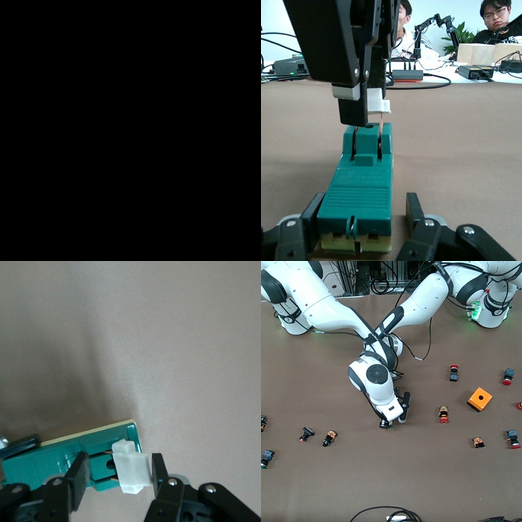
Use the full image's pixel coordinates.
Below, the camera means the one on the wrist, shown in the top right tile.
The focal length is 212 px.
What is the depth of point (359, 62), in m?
0.140
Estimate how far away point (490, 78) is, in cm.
66.7
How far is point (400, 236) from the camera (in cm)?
14.3
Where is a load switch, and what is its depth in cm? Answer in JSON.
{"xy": [357, 187], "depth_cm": 14.5}
